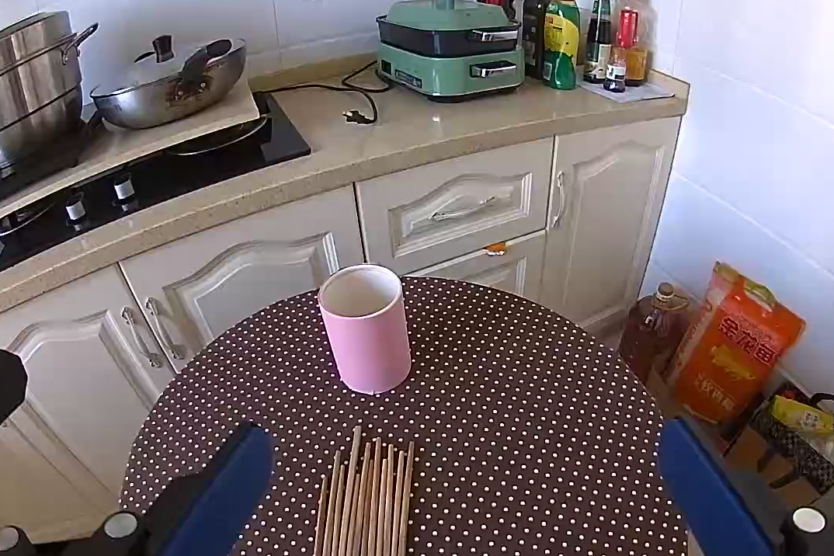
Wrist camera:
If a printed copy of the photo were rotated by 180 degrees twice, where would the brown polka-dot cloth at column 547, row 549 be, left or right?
right
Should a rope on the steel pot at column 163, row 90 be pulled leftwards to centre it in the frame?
no
